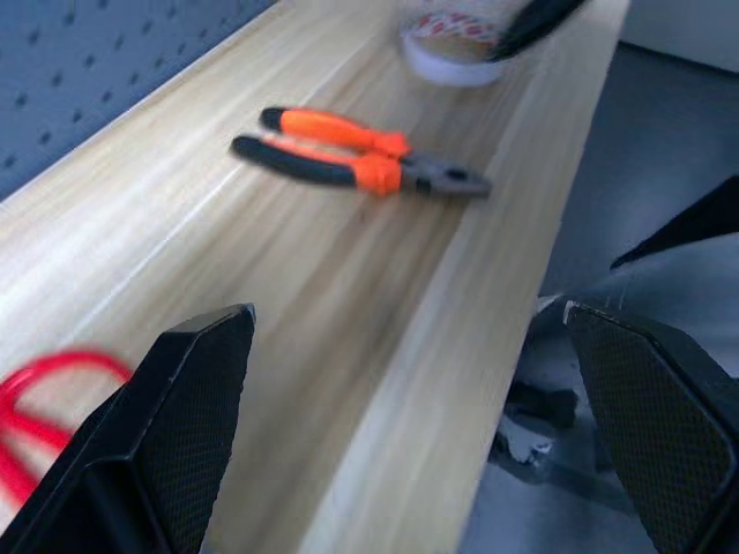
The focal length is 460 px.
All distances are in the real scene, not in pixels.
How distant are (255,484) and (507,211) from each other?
0.659 ft

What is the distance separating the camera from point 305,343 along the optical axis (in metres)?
0.219

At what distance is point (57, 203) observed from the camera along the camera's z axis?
26.4cm

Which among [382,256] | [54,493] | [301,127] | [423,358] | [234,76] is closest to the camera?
[54,493]

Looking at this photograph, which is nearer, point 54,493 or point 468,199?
point 54,493

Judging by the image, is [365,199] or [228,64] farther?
[228,64]

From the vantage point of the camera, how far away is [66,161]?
286mm

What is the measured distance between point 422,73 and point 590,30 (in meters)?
0.186

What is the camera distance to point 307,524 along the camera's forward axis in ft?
0.576

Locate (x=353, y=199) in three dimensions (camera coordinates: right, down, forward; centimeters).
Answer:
(-0.8, -4.9, 27.4)

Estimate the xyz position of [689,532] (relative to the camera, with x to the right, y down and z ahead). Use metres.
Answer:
(0.045, 0.036, 0.063)

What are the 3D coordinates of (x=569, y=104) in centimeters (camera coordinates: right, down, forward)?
(15.3, -13.3, 34.2)

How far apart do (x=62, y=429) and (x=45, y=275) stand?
89 millimetres

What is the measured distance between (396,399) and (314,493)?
5.2 centimetres

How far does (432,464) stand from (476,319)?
2.99 inches

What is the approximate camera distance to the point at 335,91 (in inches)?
13.32

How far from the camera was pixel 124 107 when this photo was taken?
13.08 inches

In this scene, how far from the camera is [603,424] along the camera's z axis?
0.286 ft

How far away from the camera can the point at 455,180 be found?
0.268 metres

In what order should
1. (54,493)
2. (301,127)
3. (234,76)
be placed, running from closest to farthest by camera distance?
(54,493), (301,127), (234,76)

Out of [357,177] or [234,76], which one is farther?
[234,76]

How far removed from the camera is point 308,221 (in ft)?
0.864

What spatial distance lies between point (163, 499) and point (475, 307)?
0.631ft
